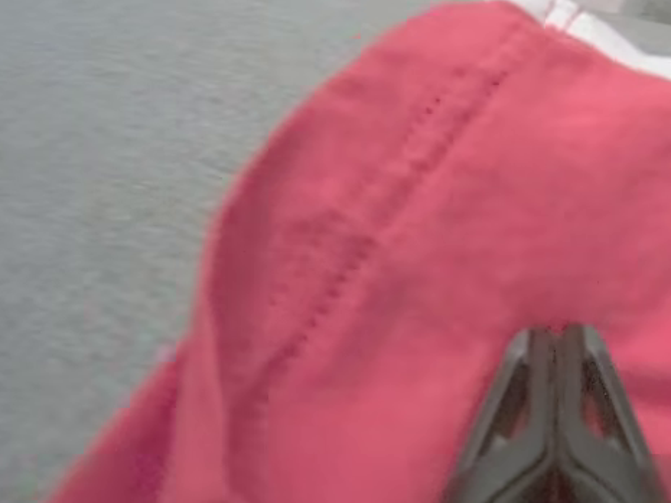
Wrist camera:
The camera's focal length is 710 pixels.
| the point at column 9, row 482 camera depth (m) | 0.135 |
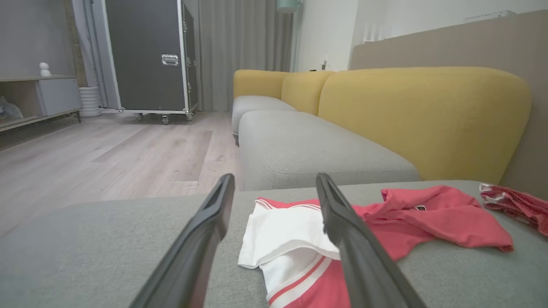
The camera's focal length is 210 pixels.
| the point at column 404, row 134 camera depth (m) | 0.820 |
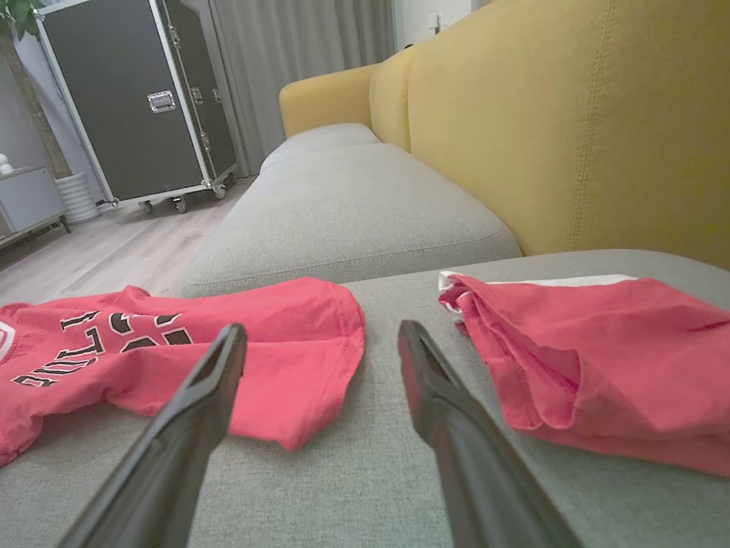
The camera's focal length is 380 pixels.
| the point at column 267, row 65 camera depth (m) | 3.122 |
